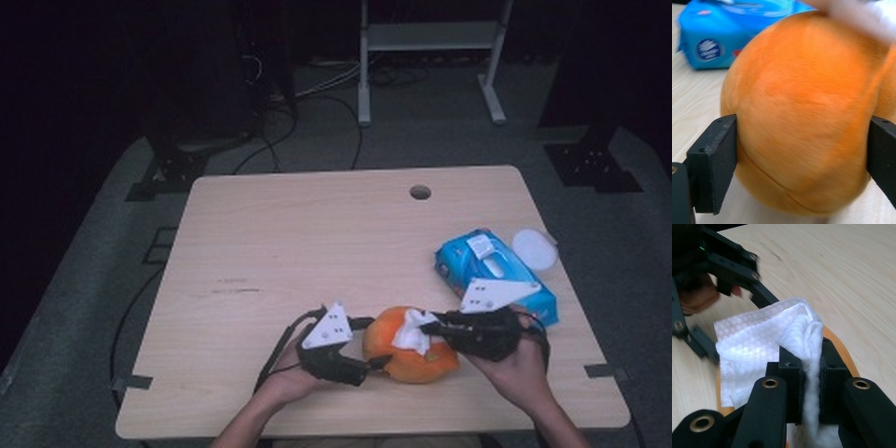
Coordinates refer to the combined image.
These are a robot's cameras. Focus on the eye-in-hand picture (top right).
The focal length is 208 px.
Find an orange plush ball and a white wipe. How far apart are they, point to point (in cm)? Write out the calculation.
Orange plush ball: at (813, 110), depth ~ 8.2 cm
White wipe: at (874, 16), depth ~ 10.2 cm
Offset across the image ~ 5.8 cm
Depth offset = 10.2 - 8.2 = 2.0 cm
Total distance = sqrt(offset across the image**2 + depth offset**2) = sqrt(5.8**2 + 2.0**2) = 6.1 cm
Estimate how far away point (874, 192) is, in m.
0.159
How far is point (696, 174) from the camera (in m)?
0.067
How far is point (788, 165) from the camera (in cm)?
8.0
